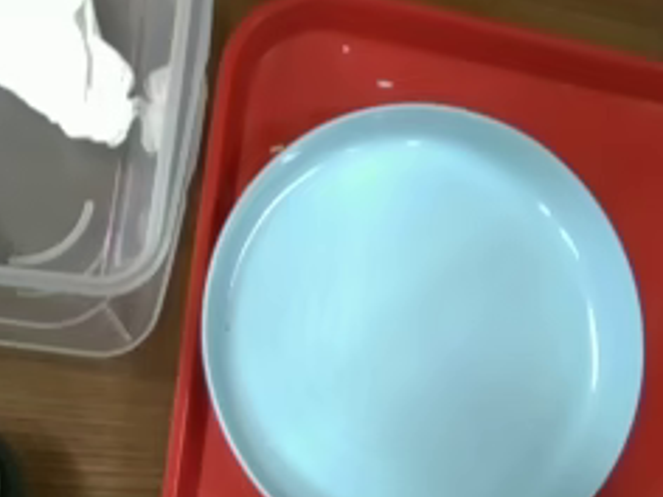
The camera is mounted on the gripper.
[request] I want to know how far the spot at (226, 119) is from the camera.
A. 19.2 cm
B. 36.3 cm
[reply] B
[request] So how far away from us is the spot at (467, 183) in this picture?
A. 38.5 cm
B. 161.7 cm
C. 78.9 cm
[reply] A
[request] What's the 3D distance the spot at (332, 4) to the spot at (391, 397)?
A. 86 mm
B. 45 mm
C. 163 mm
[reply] C
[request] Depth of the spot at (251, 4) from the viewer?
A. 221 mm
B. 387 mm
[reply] B
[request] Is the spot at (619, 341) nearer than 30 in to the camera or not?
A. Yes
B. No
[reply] A
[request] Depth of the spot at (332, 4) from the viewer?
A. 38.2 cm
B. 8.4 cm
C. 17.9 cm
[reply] A
